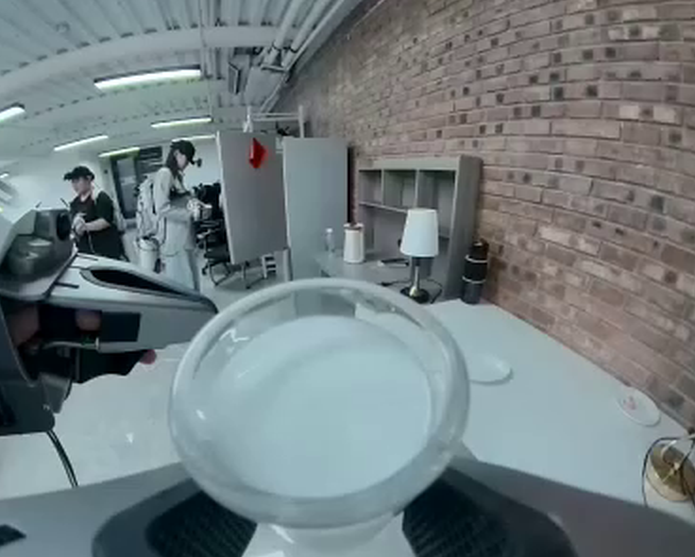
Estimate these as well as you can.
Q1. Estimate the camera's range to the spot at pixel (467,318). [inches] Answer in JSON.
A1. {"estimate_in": 40.1}

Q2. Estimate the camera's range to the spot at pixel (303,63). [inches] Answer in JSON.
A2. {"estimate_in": 111.9}

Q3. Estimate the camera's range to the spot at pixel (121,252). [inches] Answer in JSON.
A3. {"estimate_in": 78.0}

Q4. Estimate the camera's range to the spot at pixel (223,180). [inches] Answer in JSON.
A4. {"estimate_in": 62.5}

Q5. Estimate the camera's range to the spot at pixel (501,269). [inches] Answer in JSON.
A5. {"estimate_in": 42.7}

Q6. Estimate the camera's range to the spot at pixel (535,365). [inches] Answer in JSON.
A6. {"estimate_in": 29.4}

